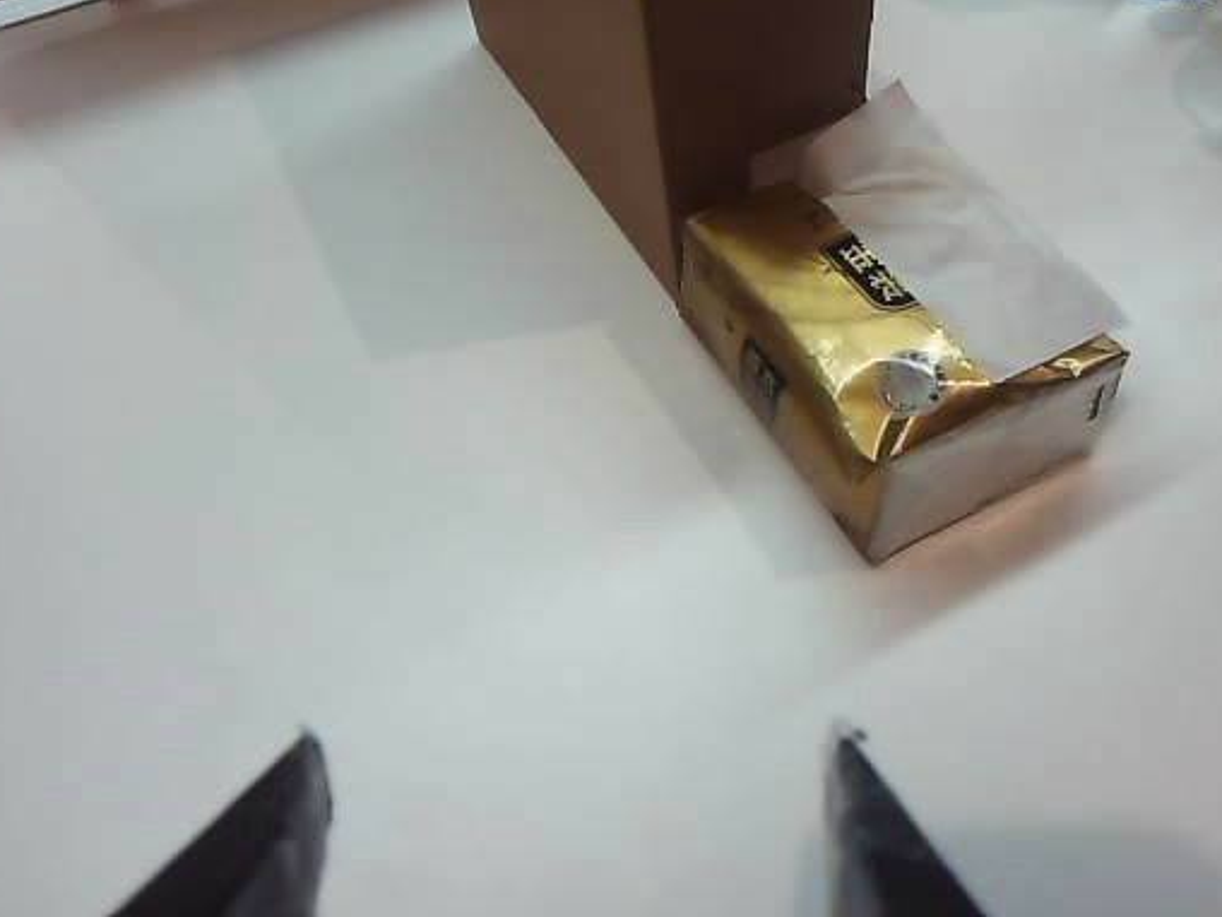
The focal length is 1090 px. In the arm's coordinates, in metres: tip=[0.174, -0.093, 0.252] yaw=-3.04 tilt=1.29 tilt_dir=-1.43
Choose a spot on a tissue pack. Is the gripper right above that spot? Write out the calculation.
Tissue pack: at (900, 364)
Where the gripper would land: below the image
Gap right in the image ≈ 0.060 m
Gap up in the image ≈ 0.203 m
Image right, in the arm's axes = (cos(yaw), sin(yaw)) = (cos(-3.04), sin(-3.04)) = (-0.995, -0.101)
Image up, in the arm's axes = (-sin(yaw), cos(yaw)) = (0.101, -0.995)
Move = gap right × image right + gap up × image up = 0.060 × (-0.995, -0.101) + 0.203 × (0.101, -0.995) = (-0.039, -0.208) m
Goal = tip + move = (0.174, -0.093) + (-0.039, -0.208) = (0.135, -0.301) m
Distance to move = √((-0.039)² + (-0.208)²) = 0.212 m
Lined up (within 0.02 m)? 0.212 ≥ 0.02, so no
